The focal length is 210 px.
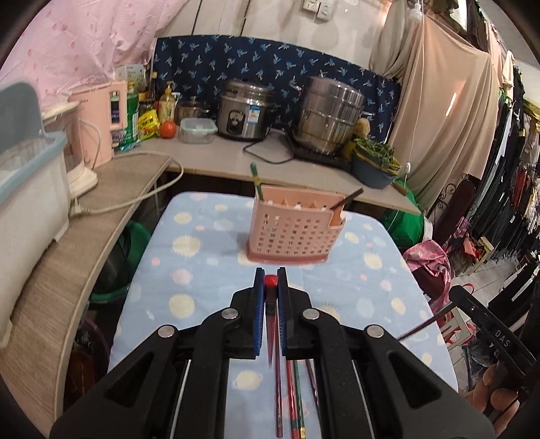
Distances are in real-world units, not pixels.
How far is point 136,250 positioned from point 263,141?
729mm

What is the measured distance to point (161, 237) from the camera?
413 mm

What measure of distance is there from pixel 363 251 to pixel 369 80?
1033mm

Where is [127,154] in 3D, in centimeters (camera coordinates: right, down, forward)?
(-45.6, -20.6, 52.4)

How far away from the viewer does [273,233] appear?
0.382m

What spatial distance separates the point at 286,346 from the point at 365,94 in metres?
1.308

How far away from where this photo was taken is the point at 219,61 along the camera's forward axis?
832mm

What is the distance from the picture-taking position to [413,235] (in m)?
0.954

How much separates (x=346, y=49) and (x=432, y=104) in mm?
621

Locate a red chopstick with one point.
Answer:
(271, 281)

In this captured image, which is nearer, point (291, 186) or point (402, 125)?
point (291, 186)

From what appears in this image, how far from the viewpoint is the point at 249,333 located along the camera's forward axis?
2.69 inches

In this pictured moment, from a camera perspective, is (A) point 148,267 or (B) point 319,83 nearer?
(A) point 148,267

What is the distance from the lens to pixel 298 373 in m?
0.255

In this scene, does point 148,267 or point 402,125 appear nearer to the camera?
point 148,267

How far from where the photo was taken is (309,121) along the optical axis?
773 mm

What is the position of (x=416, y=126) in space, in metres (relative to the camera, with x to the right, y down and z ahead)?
(0.871, -0.552, 0.926)

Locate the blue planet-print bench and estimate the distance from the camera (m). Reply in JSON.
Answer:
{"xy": [189, 269], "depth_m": 0.368}

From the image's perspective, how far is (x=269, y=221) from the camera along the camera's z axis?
1.190ft
